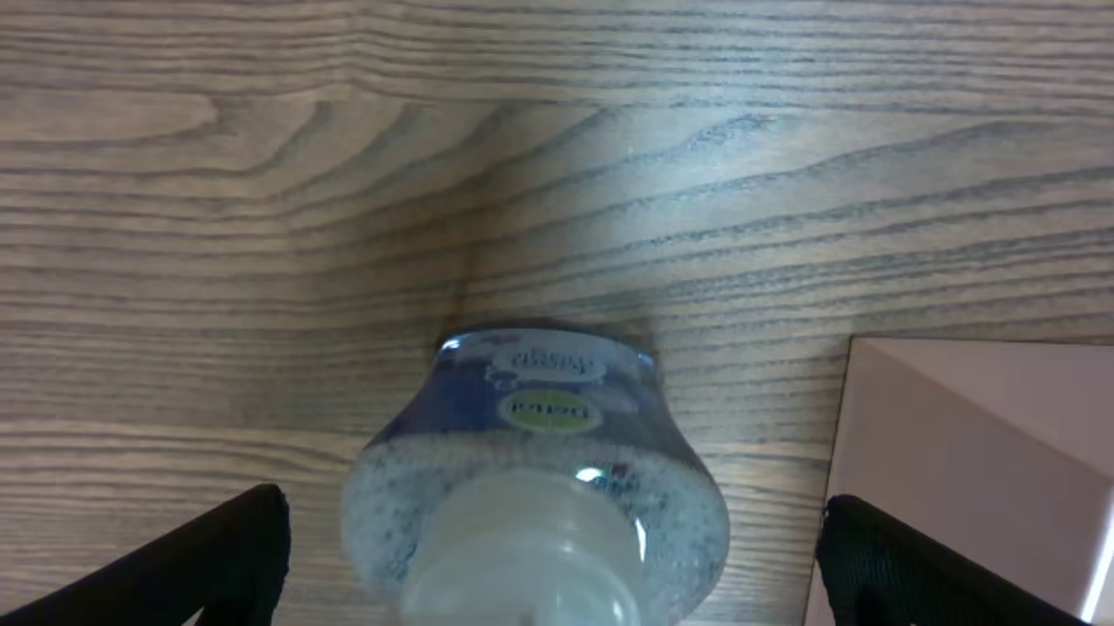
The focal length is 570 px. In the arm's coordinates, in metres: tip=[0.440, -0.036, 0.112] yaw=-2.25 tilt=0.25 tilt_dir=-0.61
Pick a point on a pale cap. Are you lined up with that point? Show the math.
Pale cap: at (530, 505)
Where the gripper would land: (553, 515)
Gap right in the image ≈ -0.003 m
Gap up in the image ≈ 0.002 m
Image right, in the arm's axes = (cos(yaw), sin(yaw)) = (cos(-2.25), sin(-2.25)) = (-0.628, -0.778)
Image up, in the arm's axes = (-sin(yaw), cos(yaw)) = (0.778, -0.628)
Move = gap right × image right + gap up × image up = -0.003 × (-0.628, -0.778) + 0.002 × (0.778, -0.628) = (0.003, 0.001) m
Target = tip + move = (0.440, -0.036) + (0.003, 0.001) = (0.443, -0.035) m
Distance to move = √(0.003² + 0.001²) = 0.003 m
Lined up (within 0.02 m)? 0.003 < 0.02, so yes
